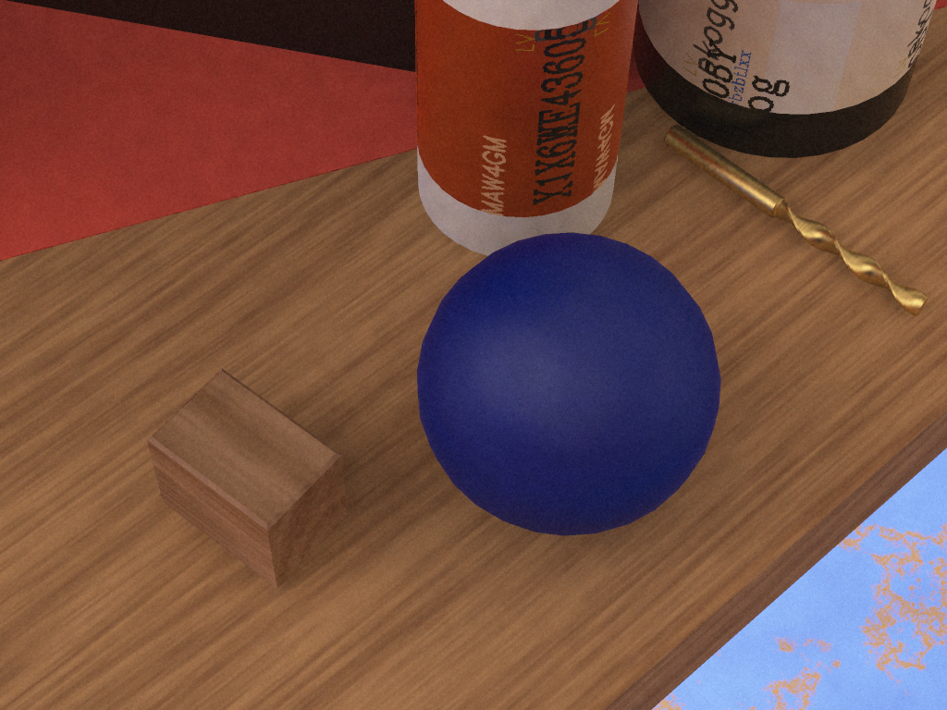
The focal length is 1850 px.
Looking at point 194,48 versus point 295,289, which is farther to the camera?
point 194,48

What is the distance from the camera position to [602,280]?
32.7cm

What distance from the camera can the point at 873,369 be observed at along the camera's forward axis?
1.262 ft

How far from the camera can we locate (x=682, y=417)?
1.075 feet

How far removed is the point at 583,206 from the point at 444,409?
0.253 ft

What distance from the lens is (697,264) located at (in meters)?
0.399

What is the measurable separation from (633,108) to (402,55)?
0.054m

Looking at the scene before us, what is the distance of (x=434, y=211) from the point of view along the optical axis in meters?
0.400

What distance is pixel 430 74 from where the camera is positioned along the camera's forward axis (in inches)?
14.35

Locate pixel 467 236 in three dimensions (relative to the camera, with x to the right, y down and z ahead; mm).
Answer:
(-1, -25, 396)

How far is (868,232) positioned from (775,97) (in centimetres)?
3.6

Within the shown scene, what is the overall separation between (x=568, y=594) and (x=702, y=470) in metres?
0.039

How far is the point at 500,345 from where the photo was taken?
32.4cm

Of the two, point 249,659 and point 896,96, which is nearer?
point 249,659

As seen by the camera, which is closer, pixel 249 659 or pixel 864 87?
pixel 249 659

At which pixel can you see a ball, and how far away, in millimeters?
(568,384), 319 millimeters

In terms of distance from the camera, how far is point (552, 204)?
0.384m

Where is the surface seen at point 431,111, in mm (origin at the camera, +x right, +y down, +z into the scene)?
(-8, -49, 373)
